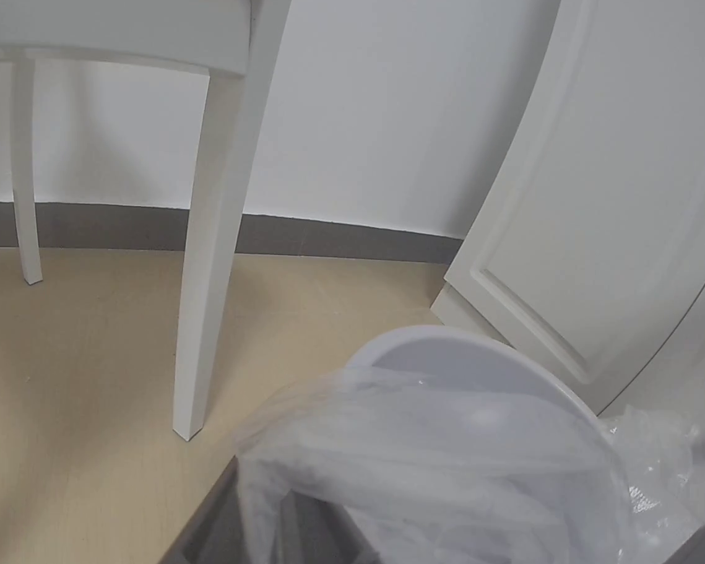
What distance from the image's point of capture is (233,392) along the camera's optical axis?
1.236ft

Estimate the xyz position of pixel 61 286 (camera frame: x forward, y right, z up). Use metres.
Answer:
(0.368, -0.452, -0.009)

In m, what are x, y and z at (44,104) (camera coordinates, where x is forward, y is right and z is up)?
(0.304, -0.459, 0.287)

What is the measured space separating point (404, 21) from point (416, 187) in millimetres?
382

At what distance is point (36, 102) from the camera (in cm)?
29.3

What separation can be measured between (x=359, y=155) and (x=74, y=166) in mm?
560

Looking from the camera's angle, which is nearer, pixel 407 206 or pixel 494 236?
pixel 494 236

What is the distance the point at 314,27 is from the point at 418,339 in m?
0.555

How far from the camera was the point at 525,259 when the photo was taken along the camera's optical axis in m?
0.560

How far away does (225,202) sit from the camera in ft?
0.558

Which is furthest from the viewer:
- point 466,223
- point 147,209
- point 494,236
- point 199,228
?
point 466,223

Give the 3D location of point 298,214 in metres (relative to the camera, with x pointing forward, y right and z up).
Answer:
(0.679, -0.115, 0.147)

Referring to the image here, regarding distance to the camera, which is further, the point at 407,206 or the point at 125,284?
the point at 407,206

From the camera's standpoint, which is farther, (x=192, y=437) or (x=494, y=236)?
(x=494, y=236)

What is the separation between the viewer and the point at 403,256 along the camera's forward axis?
921 millimetres

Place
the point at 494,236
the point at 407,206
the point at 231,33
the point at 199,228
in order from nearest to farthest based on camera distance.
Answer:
the point at 231,33 < the point at 199,228 < the point at 494,236 < the point at 407,206

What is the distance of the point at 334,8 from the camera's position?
1.518 feet

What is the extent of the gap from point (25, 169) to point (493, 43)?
0.971 meters

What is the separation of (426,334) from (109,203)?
56.2 centimetres

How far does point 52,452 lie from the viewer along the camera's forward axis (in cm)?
20.3

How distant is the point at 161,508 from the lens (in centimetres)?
22.6

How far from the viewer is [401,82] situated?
0.614 metres

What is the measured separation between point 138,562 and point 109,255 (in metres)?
0.506
